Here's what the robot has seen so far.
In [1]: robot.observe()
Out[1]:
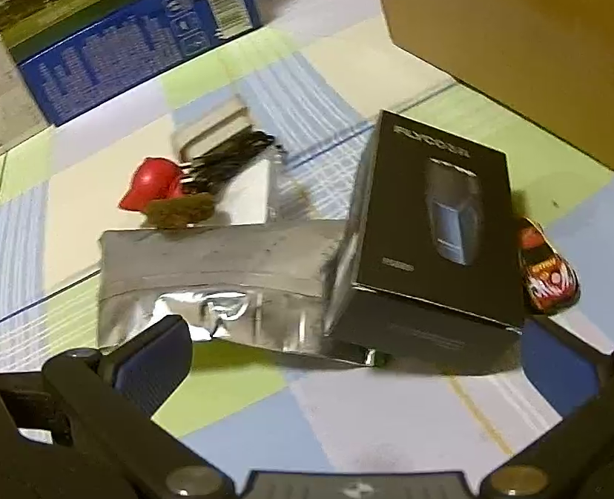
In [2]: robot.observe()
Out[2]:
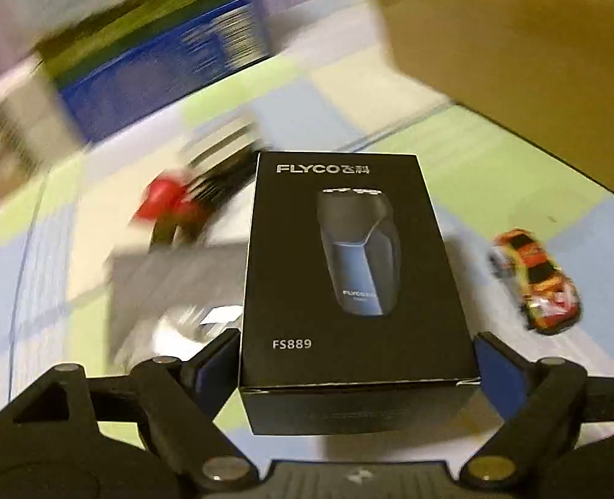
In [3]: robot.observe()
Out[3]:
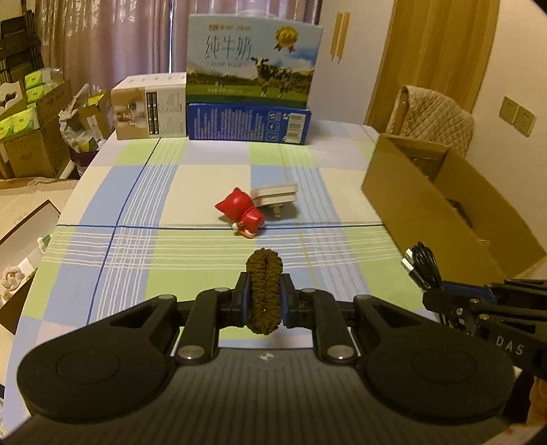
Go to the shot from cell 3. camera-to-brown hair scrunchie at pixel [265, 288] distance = 13.5 centimeters
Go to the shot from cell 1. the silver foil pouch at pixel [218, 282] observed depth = 28.1 centimeters
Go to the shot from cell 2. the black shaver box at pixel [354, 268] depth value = 14.8 centimeters
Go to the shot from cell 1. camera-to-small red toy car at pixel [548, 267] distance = 25.6 centimeters
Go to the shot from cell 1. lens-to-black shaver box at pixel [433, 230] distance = 24.0 centimeters
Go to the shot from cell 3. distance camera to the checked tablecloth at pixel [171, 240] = 33.8 centimeters
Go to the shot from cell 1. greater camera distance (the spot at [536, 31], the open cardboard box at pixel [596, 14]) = the spot at [536, 31]
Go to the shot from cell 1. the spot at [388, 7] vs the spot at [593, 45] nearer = the spot at [593, 45]
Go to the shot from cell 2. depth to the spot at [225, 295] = 22.5 centimeters
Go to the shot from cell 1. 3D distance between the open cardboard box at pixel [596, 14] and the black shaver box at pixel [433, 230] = 14.5 centimeters
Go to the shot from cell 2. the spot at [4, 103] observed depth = 45.3 centimeters
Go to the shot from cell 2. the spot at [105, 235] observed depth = 38.5 centimeters
